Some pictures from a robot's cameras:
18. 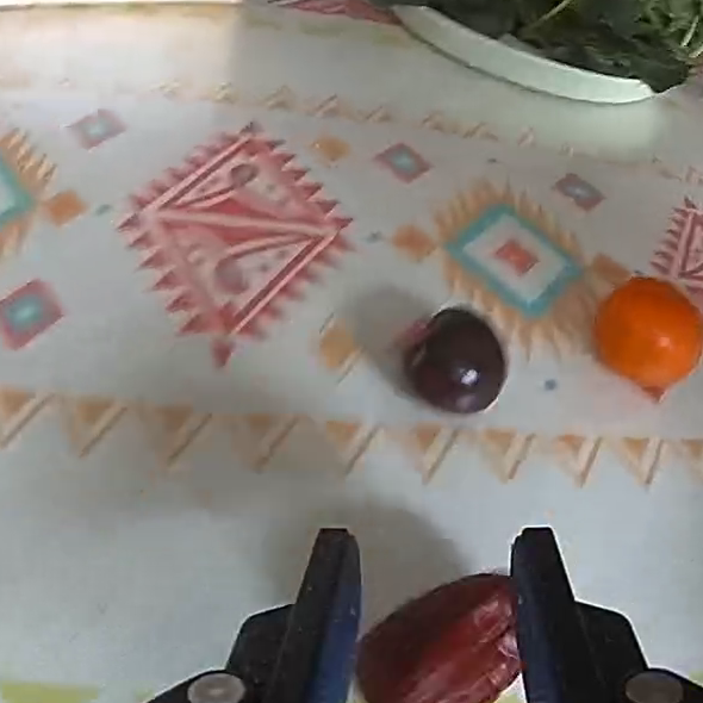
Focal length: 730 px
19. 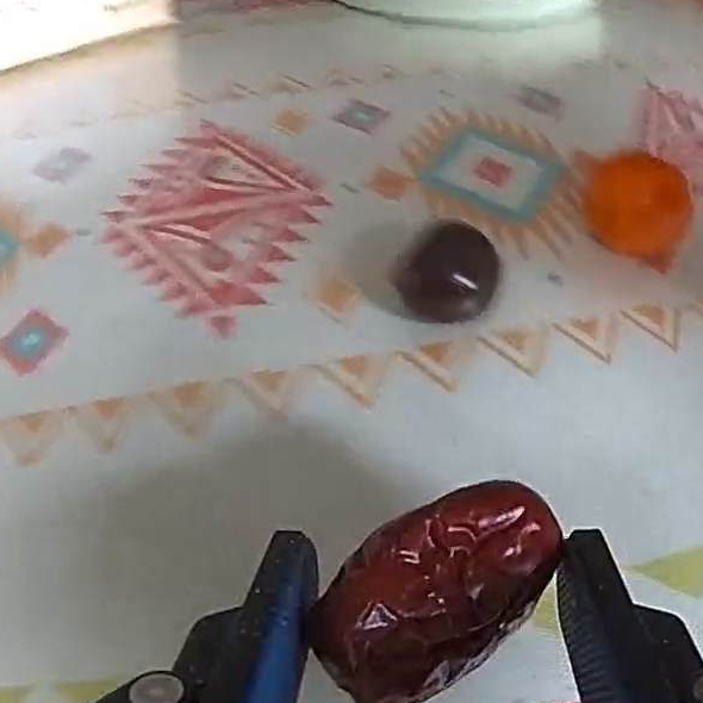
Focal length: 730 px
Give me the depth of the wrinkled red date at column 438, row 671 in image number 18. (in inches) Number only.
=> 5.1
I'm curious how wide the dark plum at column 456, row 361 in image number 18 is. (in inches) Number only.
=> 1.0
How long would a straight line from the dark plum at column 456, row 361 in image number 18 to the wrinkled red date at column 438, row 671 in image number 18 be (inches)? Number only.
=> 3.0
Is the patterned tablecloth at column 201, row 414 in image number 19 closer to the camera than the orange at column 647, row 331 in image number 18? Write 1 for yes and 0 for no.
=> 1
